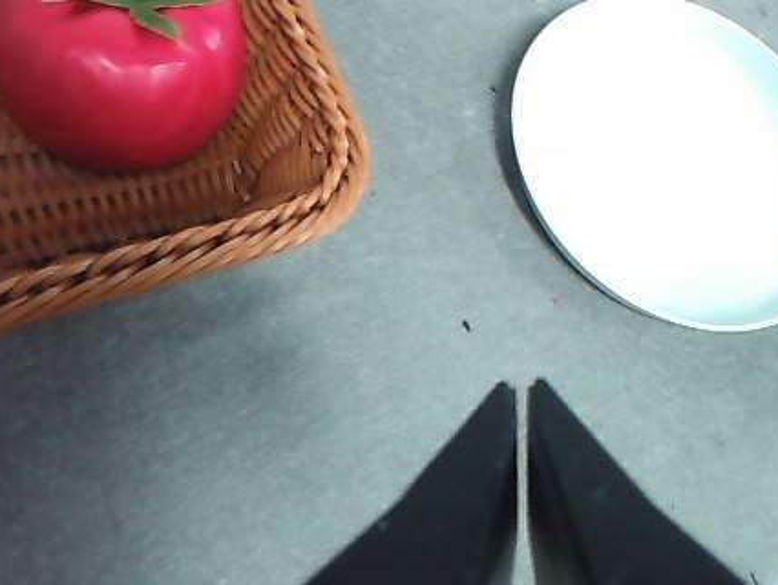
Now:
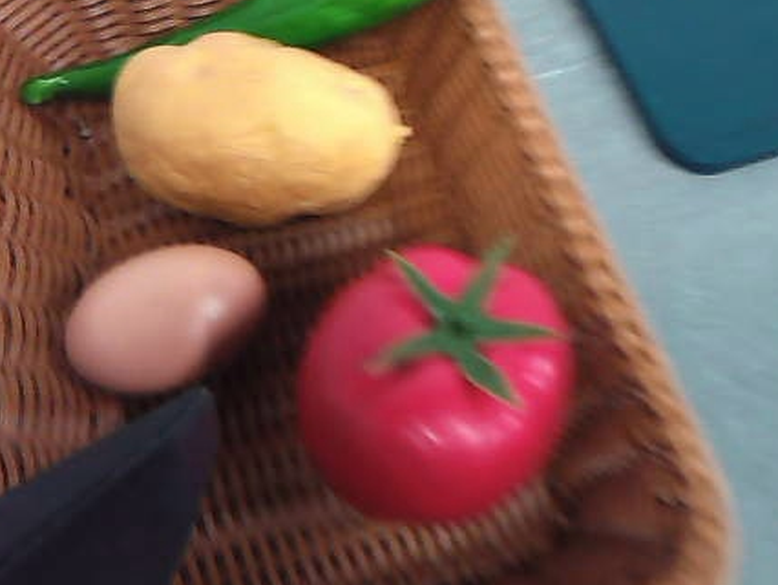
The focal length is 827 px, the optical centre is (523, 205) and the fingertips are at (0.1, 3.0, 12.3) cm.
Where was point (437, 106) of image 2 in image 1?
out of view
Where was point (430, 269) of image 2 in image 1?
out of view
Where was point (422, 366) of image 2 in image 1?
[100, 11]
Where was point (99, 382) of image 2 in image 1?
out of view
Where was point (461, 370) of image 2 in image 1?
[134, 17]
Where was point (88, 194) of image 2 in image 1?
out of view
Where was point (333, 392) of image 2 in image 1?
[16, 23]
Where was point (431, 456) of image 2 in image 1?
[107, 80]
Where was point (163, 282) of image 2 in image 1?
out of view
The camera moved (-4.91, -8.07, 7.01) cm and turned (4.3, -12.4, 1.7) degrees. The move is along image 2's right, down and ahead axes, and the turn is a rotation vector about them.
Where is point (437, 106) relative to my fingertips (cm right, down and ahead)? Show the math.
Match in image 1: out of view, so can't triangulate
Depth ≈ 33.6 cm
Right of the camera = (x − centre x) × depth ÷ focal length = (437 − 523) × 33.6 ÷ 827 = -3.5 cm
Down from the camera = (y − centre y) × depth ÷ focal length = (106 − 205) × 33.6 ÷ 827 = -4.0 cm
From the fingertips = (right, down, depth) − fingertips = (-3.5, -4.0, 33.6) − (0.1, 3.0, 12.3) = (-3.6, -7.0, 21.3) cm
Is that point where the fingertips would close? no
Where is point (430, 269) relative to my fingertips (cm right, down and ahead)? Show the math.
Match in image 1: out of view, so can't triangulate
Depth ≈ 24.7 cm
Right of the camera = (x − centre x) × depth ÷ focal length = (430 − 523) × 24.7 ÷ 827 = -2.8 cm
Down from the camera = (y − centre y) × depth ÷ focal length = (269 − 205) × 24.7 ÷ 827 = 1.9 cm
From the fingertips = (right, down, depth) − fingertips = (-2.8, 1.9, 24.7) − (0.1, 3.0, 12.3) = (-2.9, -1.1, 12.4) cm
Is that point where the fingertips would close? no
